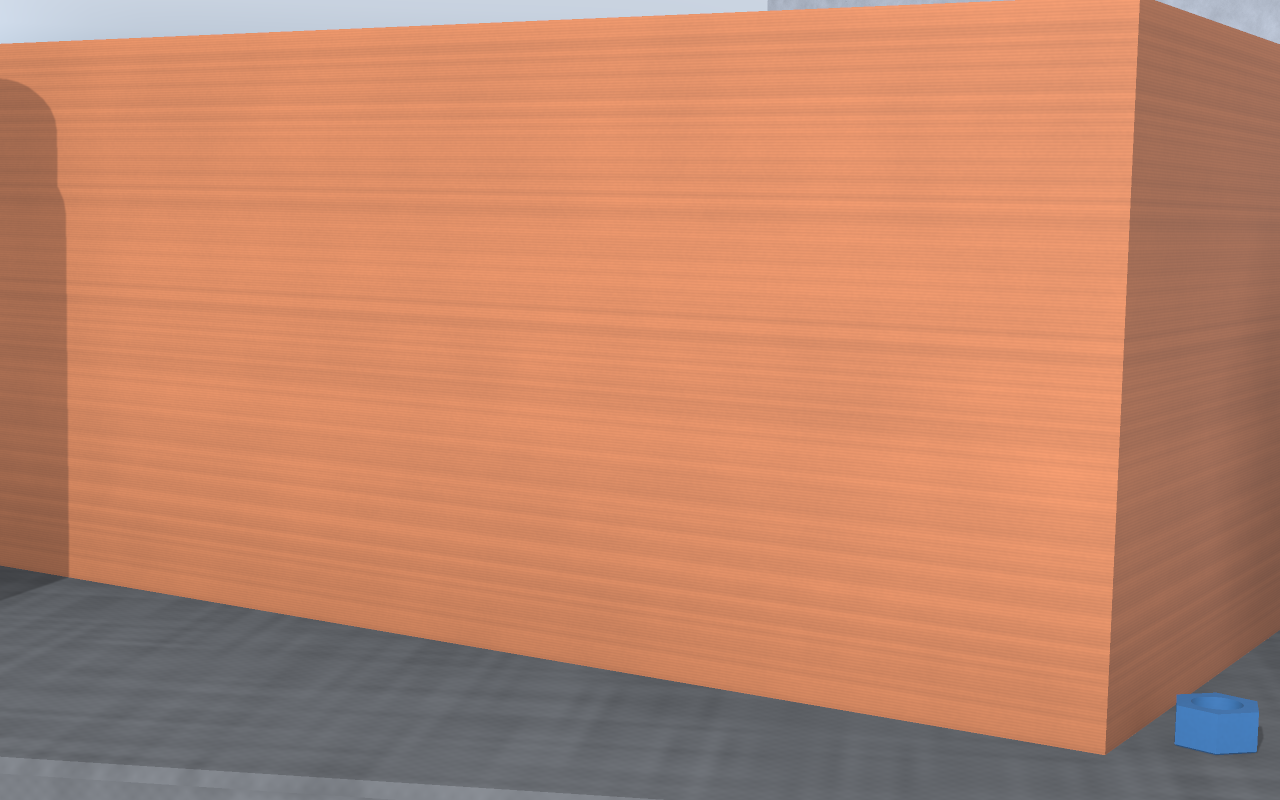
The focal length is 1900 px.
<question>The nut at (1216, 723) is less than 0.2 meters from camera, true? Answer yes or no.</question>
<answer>no</answer>
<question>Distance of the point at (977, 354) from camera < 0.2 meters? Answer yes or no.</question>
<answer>no</answer>
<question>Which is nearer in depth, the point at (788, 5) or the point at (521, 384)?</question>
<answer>the point at (521, 384)</answer>
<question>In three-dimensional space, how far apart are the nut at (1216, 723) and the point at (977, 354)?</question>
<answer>roughly 0.070 meters</answer>
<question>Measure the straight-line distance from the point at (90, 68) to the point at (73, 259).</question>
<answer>roughly 0.042 meters</answer>
